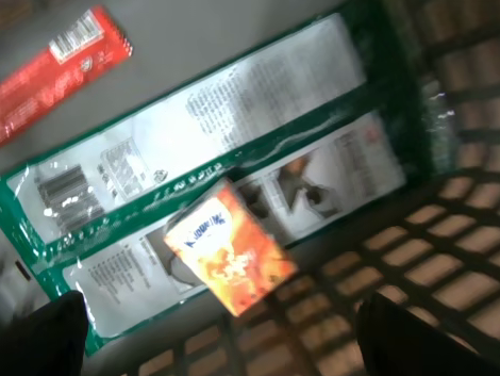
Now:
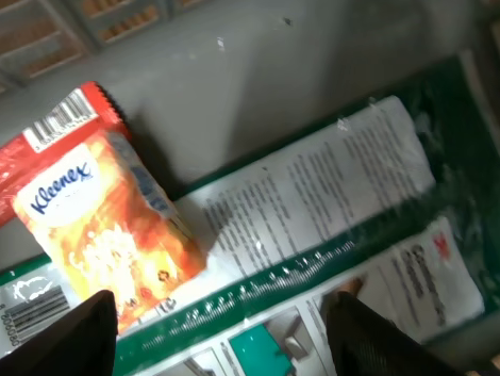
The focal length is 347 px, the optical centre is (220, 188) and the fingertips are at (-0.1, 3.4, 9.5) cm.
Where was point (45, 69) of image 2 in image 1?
out of view
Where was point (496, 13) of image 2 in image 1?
out of view
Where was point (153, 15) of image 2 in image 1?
out of view
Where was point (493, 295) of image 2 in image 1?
[411, 172]
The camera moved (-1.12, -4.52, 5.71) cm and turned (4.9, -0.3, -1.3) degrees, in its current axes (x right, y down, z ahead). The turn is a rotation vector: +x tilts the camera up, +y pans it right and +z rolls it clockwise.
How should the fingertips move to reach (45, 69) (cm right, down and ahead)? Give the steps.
Same point in image 1: out of view, so can't triangulate
Estimated depth ≈ 14.8 cm
Right of the camera = (x - centre x) · depth / focal length = (45 - 220) · 14.8 / 347 = -7.5 cm
Down from the camera = (y - centre y) · depth / focal length = (69 - 188) · 14.8 / 347 = -5.1 cm
From the fingertips = (right, down, depth) - fingertips = (-7.5, -5.1, 14.8) - (-0.1, 3.4, 9.5) = (-7.4, -8.5, 5.3) cm
Would closing now pinch that exact spot? no
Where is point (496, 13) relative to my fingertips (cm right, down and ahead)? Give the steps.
Same point in image 1: out of view, so can't triangulate
Estimated depth ≈ 16.1 cm
Right of the camera ≈ 13.0 cm
Down from the camera ≈ -8.2 cm
From the fingertips = (right, down, depth) - fingertips = (13.0, -8.2, 16.1) - (-0.1, 3.4, 9.5) = (13.1, -11.6, 6.6) cm
Would closing now pinch that exact spot? no
